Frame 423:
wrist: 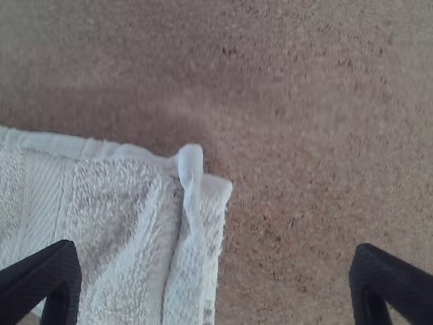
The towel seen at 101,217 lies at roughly 14.2 cm from the camera.
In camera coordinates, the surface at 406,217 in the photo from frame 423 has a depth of 14.0 cm.
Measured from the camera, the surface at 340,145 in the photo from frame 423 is 14.5 cm away.
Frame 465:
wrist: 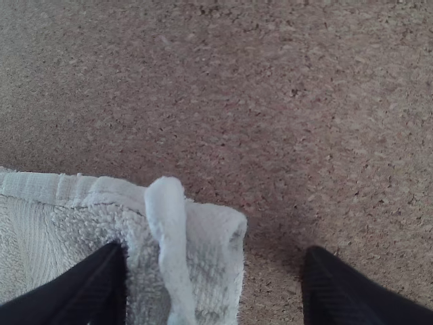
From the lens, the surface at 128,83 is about 11.3 cm away.
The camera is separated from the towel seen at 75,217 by 10.5 cm.
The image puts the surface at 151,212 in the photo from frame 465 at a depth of 8.6 cm.
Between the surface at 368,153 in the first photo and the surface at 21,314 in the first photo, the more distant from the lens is the surface at 368,153 in the first photo.
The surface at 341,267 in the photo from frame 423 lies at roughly 14.3 cm from the camera.
